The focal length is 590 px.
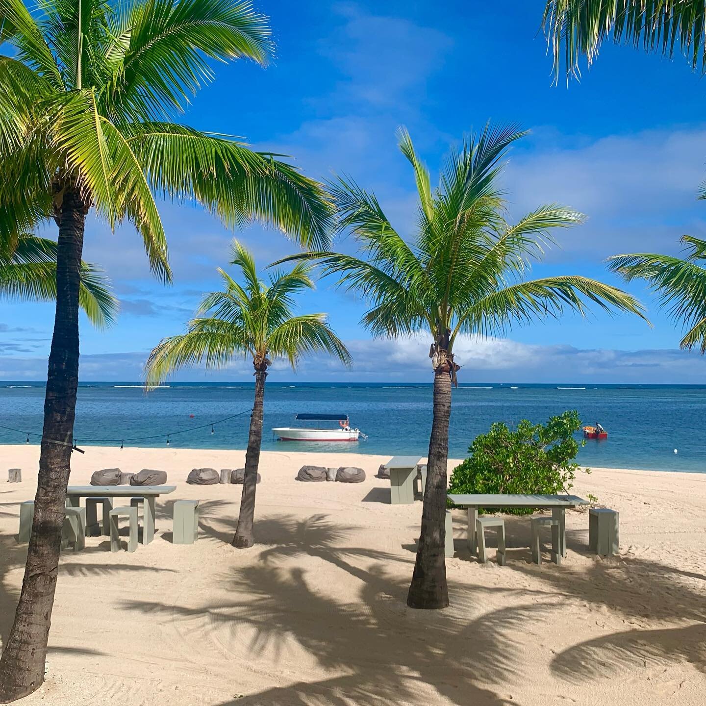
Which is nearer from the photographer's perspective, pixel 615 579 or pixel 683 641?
pixel 683 641

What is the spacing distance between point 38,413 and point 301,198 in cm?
7321

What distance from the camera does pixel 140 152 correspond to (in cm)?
565

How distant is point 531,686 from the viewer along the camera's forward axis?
521cm

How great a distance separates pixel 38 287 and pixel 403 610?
27.5 feet

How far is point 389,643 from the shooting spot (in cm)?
609

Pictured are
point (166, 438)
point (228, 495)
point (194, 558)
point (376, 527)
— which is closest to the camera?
point (194, 558)

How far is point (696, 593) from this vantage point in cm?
754

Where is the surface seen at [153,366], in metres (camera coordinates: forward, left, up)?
(9.77, 3.29, -0.22)

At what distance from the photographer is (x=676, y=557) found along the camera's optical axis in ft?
30.2

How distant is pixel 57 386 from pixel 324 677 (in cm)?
352

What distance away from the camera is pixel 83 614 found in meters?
6.82

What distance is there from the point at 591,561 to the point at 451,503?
9.34 feet

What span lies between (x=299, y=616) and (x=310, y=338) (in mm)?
4672

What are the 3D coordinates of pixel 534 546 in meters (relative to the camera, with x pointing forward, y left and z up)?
(8.97, -2.74, -2.93)

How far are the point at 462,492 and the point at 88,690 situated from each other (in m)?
8.55

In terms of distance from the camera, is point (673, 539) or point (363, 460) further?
point (363, 460)

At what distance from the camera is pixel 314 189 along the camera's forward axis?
638cm

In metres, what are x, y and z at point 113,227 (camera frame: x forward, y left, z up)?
(4.71, 1.90, 1.00)

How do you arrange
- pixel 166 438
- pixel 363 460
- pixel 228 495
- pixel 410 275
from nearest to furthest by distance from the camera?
pixel 410 275, pixel 228 495, pixel 363 460, pixel 166 438

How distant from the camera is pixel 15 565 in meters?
8.62

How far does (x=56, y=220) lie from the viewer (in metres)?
5.48

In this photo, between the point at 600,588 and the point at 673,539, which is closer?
the point at 600,588
